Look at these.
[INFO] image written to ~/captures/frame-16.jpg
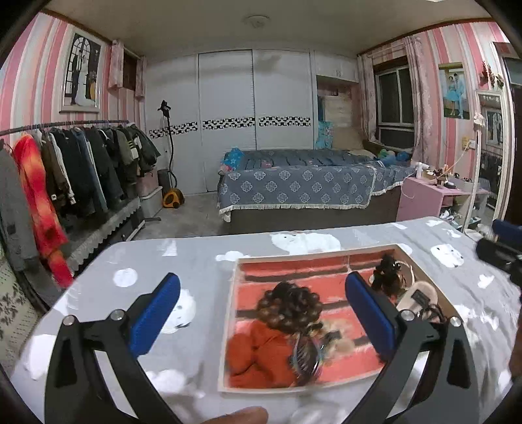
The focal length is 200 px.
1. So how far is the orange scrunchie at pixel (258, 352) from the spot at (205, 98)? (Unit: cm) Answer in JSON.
{"value_cm": 350}
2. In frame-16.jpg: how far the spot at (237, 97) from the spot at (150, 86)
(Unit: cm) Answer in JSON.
{"value_cm": 159}
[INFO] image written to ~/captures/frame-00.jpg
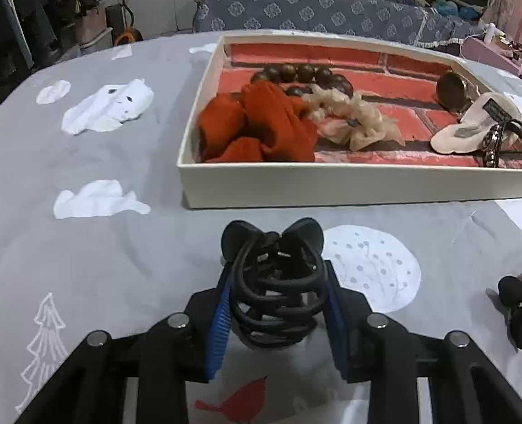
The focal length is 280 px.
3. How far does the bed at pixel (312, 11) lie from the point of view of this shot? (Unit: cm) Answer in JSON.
{"value_cm": 113}
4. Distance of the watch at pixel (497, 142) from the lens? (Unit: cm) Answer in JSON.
{"value_cm": 17}
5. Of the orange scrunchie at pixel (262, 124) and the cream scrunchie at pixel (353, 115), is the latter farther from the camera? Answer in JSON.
{"value": true}
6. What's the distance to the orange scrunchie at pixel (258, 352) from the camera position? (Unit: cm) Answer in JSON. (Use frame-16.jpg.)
{"value_cm": 17}
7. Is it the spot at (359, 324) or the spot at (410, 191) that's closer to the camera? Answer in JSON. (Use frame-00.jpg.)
{"value": "spot at (359, 324)"}
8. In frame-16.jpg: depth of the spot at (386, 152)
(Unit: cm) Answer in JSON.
{"value_cm": 244}
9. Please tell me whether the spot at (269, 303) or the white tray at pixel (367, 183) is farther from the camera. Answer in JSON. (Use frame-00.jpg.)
{"value": "white tray at pixel (367, 183)"}
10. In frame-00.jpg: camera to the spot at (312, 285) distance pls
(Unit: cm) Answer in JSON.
{"value_cm": 9}
